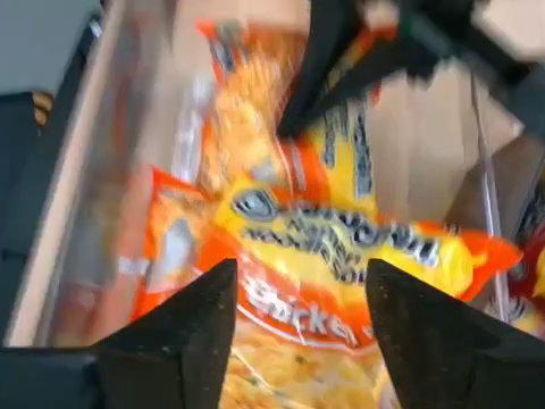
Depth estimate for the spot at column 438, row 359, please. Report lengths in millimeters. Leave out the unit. 68
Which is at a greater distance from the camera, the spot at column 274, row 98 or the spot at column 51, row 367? spot at column 274, row 98
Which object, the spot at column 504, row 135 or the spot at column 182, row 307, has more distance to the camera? spot at column 504, row 135
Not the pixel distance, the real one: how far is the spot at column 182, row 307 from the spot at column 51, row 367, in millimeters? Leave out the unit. 38
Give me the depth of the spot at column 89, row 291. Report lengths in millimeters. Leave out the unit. 199
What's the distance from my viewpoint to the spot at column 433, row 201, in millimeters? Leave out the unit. 276
